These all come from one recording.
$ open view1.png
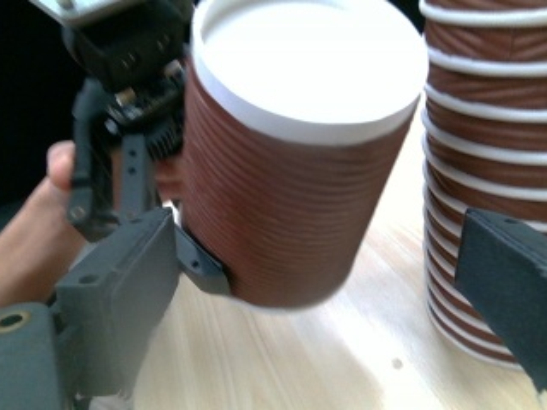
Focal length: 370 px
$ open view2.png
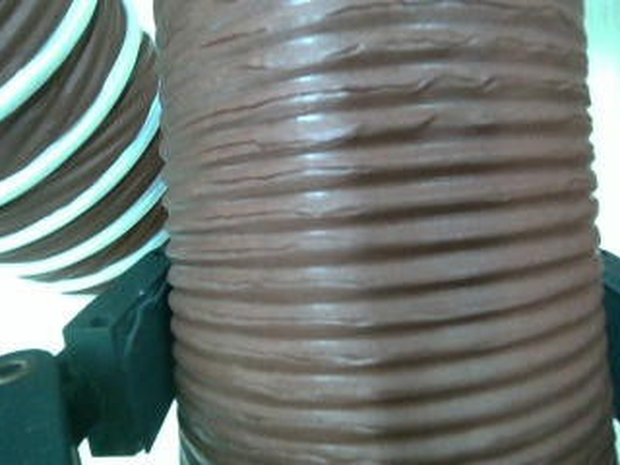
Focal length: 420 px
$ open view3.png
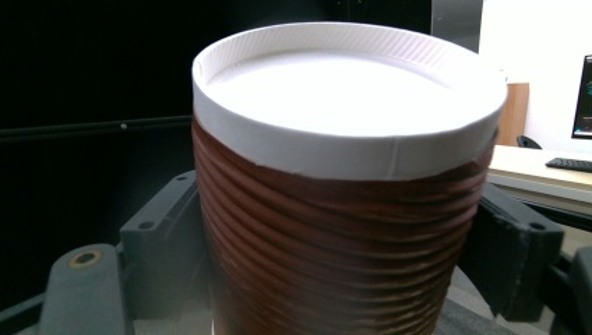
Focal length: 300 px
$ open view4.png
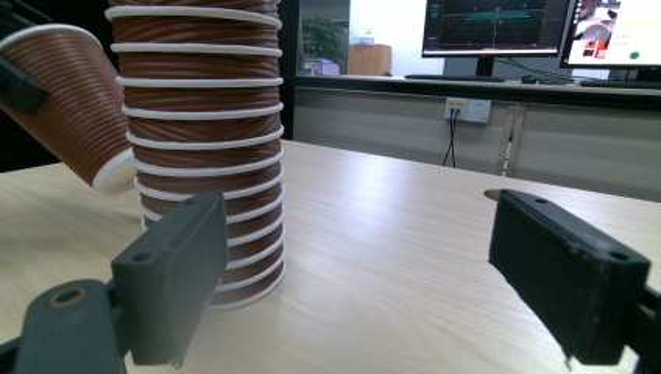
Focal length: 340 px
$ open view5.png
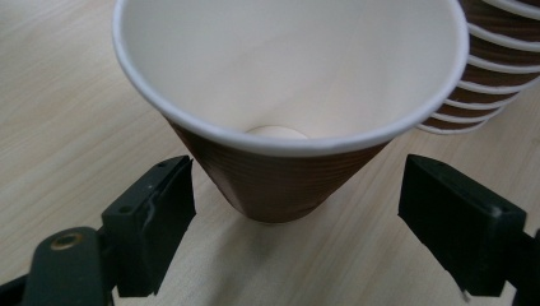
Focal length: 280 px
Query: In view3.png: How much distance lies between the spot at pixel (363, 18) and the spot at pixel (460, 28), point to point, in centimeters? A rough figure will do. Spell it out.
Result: Three hundred thirty-one centimetres
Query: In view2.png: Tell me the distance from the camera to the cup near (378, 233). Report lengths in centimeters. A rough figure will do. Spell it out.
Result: Five centimetres
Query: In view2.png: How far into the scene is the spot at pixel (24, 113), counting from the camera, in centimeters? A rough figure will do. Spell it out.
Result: Nine centimetres
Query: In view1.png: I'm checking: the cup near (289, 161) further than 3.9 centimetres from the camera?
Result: Yes
